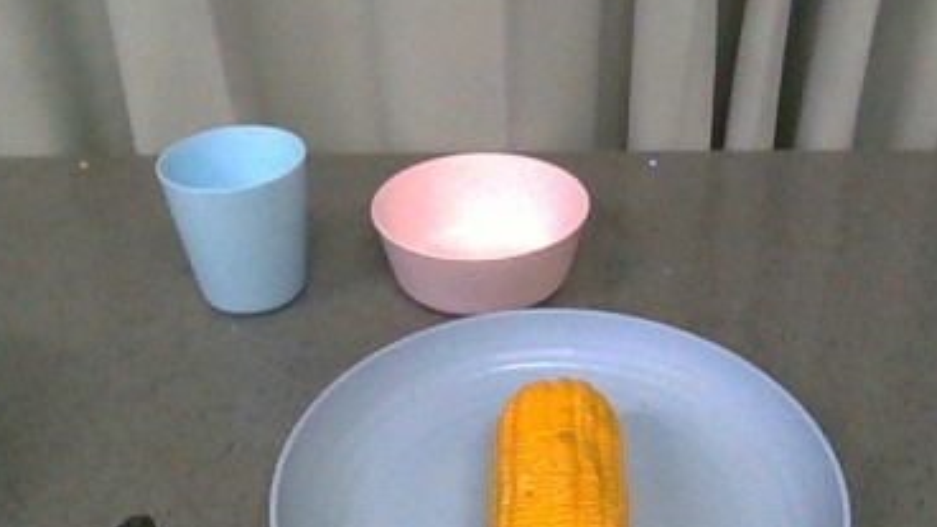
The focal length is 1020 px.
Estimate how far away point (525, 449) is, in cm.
38.2
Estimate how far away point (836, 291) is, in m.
0.567
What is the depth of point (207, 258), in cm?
53.0
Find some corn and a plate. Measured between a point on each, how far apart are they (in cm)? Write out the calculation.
Corn: at (561, 510), depth ≈ 34.4 cm
Plate: at (742, 523), depth ≈ 40.8 cm
Difference in the image plane ≈ 7.9 cm
Depth difference = 40.8 − 34.4 = 6.4 cm
Straight-line distance = √(difference in the image plane² + depth difference²) = √(7.9² + 6.4²) = 10.2 cm
